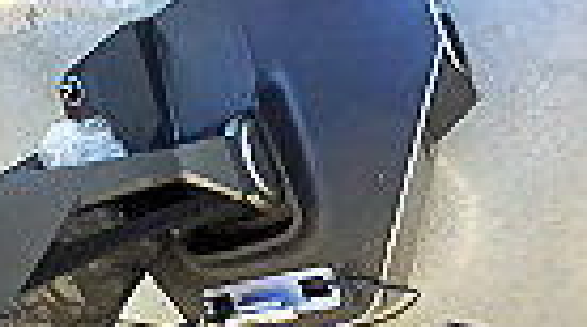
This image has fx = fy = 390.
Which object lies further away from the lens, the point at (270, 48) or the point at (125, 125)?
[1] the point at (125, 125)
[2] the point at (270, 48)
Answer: 1
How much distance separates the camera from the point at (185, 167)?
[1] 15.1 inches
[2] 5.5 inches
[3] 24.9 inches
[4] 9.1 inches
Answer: 1
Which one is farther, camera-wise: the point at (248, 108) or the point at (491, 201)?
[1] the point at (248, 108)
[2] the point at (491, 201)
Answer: 2
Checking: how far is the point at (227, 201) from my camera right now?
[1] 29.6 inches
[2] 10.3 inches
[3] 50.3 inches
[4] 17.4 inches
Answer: 4
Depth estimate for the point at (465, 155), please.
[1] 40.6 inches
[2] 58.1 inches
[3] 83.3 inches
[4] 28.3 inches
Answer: 4
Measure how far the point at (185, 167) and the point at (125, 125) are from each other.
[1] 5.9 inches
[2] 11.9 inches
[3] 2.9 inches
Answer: 2
